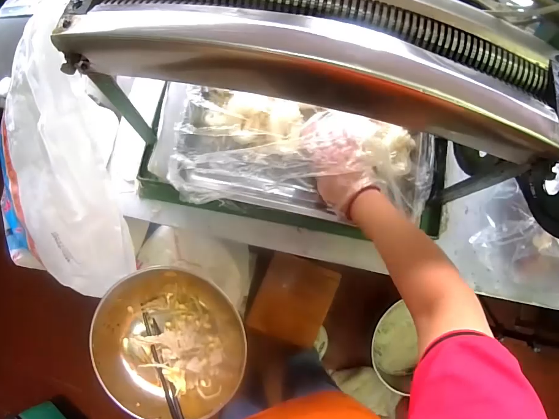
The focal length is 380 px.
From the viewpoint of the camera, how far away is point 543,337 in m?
1.090

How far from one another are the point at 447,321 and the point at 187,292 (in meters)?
0.350

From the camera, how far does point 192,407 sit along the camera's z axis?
48.8 centimetres

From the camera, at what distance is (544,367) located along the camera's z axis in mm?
1180

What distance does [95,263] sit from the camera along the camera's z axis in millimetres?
512

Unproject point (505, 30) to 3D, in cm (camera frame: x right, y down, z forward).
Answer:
(25.4, -20.8, 33.4)

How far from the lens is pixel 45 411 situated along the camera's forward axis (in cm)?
101.5

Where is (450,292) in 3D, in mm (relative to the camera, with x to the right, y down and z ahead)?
(189, 89, 378)

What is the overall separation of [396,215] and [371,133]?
0.195 metres

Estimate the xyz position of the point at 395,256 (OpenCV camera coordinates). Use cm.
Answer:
(14.8, 5.8, 46.1)

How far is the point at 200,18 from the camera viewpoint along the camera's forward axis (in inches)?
11.78

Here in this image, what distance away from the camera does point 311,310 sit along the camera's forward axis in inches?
44.92

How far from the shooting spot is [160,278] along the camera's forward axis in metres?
0.505

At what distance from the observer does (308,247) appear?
660 mm
